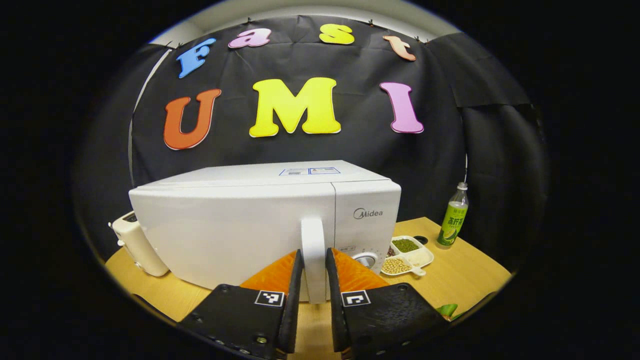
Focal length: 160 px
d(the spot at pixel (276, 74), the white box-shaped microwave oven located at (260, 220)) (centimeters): 64.0
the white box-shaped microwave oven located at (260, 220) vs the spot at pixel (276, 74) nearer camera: white box-shaped microwave oven located at (260, 220)
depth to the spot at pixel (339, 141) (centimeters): 56.8
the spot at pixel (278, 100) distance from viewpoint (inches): 20.2
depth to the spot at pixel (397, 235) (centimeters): 41.8
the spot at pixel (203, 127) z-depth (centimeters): 47.8
